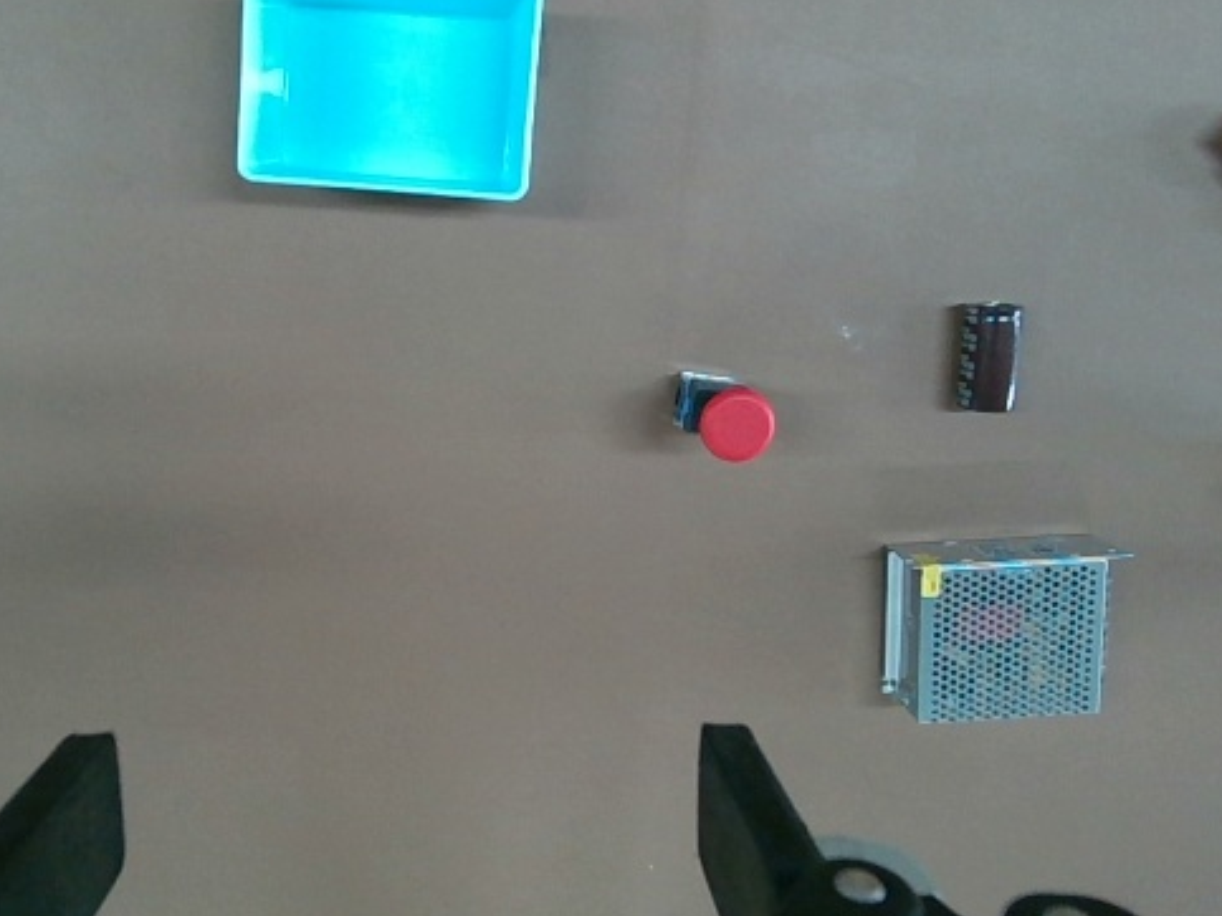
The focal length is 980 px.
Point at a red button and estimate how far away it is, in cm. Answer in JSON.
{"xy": [737, 418], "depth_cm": 50.2}
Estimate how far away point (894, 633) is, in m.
0.591
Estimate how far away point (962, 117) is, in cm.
55.4
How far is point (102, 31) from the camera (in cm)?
53.9
